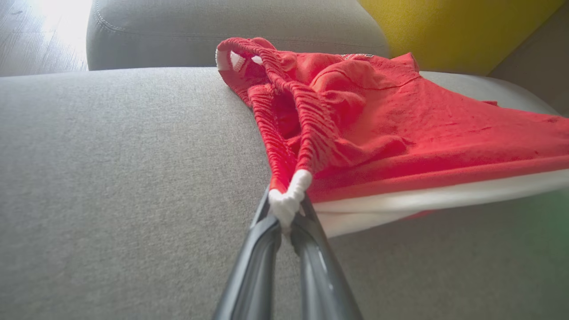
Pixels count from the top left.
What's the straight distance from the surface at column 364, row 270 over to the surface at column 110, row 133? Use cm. Best guess: 18.9 centimetres.
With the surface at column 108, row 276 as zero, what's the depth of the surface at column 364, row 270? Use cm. My estimate is 2.3 centimetres.
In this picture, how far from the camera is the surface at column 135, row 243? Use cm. Somewhere near 11.3 centimetres.
